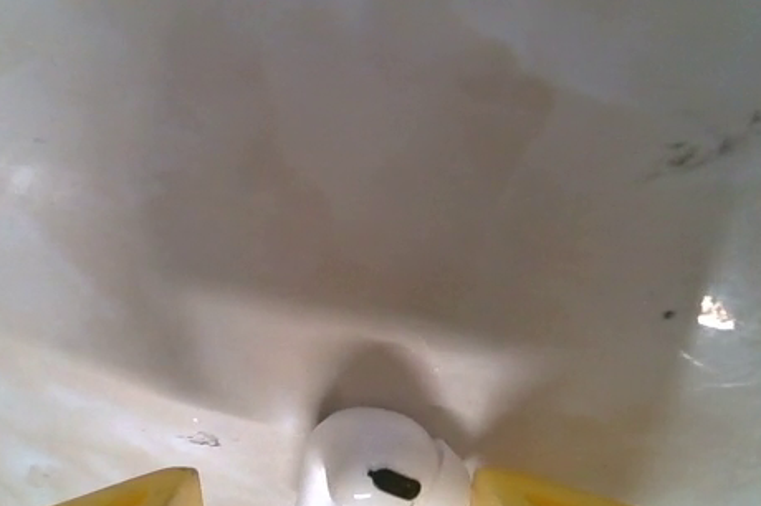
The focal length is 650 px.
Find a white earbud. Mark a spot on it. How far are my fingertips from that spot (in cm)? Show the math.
Where the fingertips would meet: at (337, 499), depth ≈ 9.3 cm
White earbud: at (382, 478), depth ≈ 8.8 cm
Forward = object depth - fingertip depth = 8.8 - 9.3 = -0.5 cm
Right of the fingertips ≈ 0.6 cm
Down from the fingertips ≈ -0.5 cm
Straight-line distance = sqrt(forward^2 + right^2 + down^2) = sqrt((-0.5)^2 + 0.6^2 + (-0.5)^2) = 0.9 cm
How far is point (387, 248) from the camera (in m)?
0.082
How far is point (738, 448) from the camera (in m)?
0.084
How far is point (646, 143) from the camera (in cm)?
6.8
